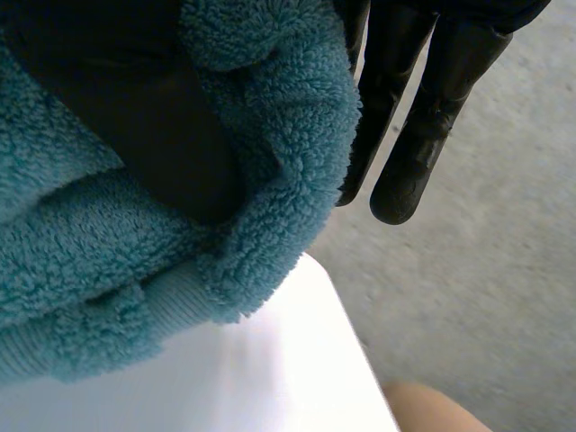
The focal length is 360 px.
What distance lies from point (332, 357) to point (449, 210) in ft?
1.07

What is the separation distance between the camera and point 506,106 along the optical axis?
1.551 ft

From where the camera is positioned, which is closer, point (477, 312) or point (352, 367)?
point (352, 367)

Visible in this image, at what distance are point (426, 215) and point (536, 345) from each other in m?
0.32

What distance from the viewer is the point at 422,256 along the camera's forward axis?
1.723 feet

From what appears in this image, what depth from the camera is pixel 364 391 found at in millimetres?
260

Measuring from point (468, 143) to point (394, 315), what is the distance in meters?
0.28

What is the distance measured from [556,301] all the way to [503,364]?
0.14 meters

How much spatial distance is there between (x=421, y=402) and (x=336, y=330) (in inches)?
5.81

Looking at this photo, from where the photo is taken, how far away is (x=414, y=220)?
509mm

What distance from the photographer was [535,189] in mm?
509

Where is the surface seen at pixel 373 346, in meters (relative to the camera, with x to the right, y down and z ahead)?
(0.145, 0.217, 0.575)

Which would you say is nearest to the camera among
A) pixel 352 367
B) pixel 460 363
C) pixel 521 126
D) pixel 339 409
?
pixel 339 409

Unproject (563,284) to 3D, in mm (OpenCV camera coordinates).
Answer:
(441, 114, 555)

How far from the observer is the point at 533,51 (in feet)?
1.49

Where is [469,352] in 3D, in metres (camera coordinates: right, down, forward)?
(0.310, 0.234, 0.590)

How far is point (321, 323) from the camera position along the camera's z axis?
0.32m

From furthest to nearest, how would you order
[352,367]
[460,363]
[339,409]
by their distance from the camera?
1. [460,363]
2. [352,367]
3. [339,409]

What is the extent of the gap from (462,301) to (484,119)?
27.9cm

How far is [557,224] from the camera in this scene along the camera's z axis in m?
0.53

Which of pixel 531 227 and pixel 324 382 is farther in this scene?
pixel 531 227

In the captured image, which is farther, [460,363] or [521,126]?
[460,363]

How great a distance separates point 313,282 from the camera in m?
0.41
